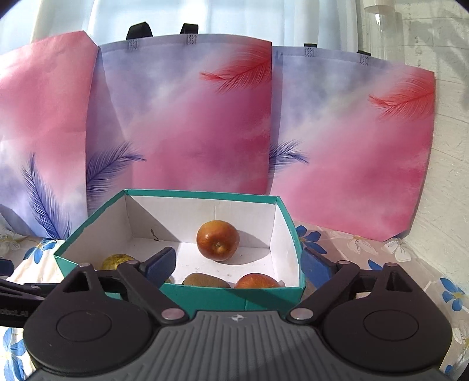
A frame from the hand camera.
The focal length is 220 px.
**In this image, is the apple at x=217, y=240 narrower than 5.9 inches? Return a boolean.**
true

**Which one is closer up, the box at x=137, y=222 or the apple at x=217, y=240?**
apple

